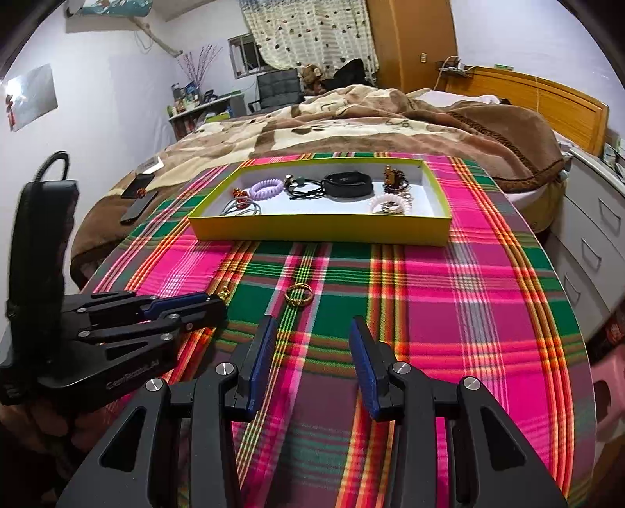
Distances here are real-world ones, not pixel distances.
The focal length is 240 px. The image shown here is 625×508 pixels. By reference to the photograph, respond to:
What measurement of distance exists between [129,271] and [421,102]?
1.529m

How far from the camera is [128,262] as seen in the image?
267 mm

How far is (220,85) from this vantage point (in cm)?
200.8

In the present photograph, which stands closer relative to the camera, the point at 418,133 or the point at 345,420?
the point at 345,420

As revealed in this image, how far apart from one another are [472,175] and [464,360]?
0.325 meters

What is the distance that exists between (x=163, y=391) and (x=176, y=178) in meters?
0.791

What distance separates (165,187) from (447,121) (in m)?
1.077

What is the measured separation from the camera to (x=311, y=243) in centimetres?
23.6

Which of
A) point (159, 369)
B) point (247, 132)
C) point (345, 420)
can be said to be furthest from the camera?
point (247, 132)

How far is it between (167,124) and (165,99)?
30.8 centimetres

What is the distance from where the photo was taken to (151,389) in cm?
6.0

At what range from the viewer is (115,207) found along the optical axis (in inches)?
22.24

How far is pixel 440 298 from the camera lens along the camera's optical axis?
0.543 ft

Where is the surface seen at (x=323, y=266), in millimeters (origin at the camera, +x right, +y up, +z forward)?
(11, -4, 210)

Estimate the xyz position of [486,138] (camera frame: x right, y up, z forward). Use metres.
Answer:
(0.597, 0.419, 0.569)

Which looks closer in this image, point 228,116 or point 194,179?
point 194,179

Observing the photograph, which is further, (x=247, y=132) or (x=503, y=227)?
(x=247, y=132)

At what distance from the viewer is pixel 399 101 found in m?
1.030

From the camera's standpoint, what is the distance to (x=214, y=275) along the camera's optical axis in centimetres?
22.2

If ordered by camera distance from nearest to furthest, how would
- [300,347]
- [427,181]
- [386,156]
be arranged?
[300,347] < [427,181] < [386,156]

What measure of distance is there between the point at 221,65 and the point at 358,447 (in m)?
3.055

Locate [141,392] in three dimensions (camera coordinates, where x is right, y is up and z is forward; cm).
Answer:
(-5.7, -4.4, 5.7)

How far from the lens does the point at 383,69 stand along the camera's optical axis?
168.9 centimetres
